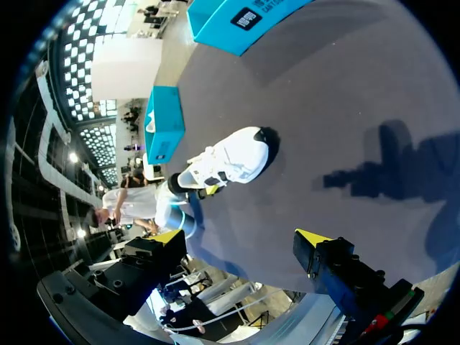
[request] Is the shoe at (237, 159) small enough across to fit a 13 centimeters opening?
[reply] Yes
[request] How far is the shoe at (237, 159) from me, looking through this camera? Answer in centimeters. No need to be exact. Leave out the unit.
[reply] 30
